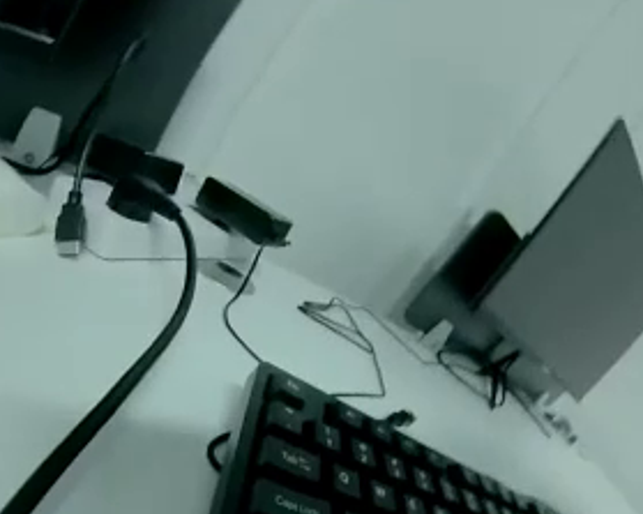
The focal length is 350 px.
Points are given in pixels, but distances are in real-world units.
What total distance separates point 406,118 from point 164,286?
47.3 cm

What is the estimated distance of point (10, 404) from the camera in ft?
0.303

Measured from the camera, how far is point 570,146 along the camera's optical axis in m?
0.722

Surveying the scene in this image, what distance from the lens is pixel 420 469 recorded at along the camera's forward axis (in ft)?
0.434

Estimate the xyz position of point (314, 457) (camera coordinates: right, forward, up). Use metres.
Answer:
(-0.002, 0.111, -0.071)

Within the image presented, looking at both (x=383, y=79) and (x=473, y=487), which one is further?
(x=383, y=79)

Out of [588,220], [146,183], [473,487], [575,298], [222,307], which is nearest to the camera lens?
[473,487]

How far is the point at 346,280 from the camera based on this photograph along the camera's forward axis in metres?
0.643

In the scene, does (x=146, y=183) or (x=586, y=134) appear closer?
(x=146, y=183)

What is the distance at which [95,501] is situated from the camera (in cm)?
8.0

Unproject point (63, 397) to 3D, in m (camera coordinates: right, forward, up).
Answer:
(-0.103, 0.110, -0.049)

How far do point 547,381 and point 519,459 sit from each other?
613 millimetres

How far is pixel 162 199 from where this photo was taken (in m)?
0.240

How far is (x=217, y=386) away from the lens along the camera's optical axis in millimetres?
176

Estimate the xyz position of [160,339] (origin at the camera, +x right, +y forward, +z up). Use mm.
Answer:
(-73, 145, -34)

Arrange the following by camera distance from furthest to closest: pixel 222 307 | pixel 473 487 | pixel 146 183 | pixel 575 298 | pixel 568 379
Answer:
pixel 568 379 → pixel 575 298 → pixel 222 307 → pixel 146 183 → pixel 473 487

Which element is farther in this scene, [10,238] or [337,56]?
[337,56]

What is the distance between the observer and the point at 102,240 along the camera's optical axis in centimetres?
22.6

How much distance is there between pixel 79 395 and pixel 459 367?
2.111ft

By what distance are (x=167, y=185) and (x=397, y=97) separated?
392 mm

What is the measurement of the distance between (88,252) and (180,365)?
0.120 metres

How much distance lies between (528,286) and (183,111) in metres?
0.533

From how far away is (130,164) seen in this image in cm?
28.0
